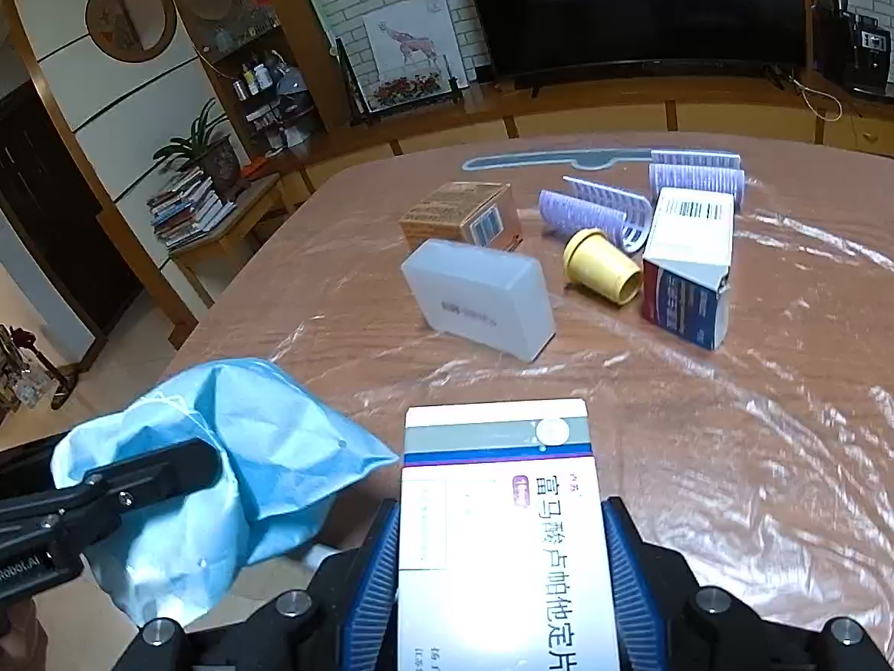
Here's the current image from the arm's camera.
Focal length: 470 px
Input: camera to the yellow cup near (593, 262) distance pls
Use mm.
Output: The yellow cup near (593, 262) sits about 247 mm away.
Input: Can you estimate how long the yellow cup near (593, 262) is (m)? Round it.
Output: Approximately 0.05 m.
